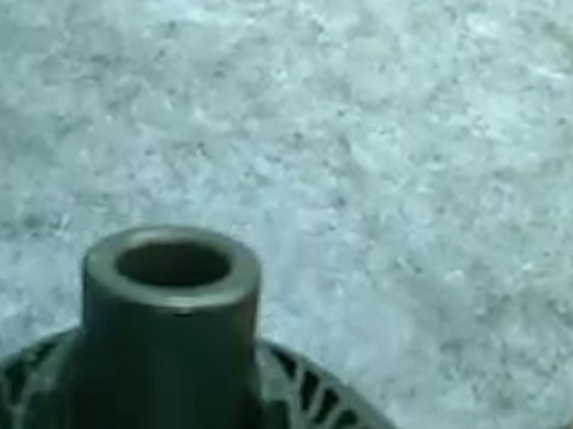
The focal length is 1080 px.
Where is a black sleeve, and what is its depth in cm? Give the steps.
Position in the image: (166, 389)
Opposite edges: (76, 408), (260, 405)
Span in pixels = √((260 − 76)² + (408 − 405)²) = 184 px
True span ≈ 1.9 cm
Depth = focal length × true span / span in pixels = 1080 × 1.9 / 184 = 11.2 cm
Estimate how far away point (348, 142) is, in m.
0.212
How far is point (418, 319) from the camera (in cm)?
19.4
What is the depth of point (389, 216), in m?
0.204
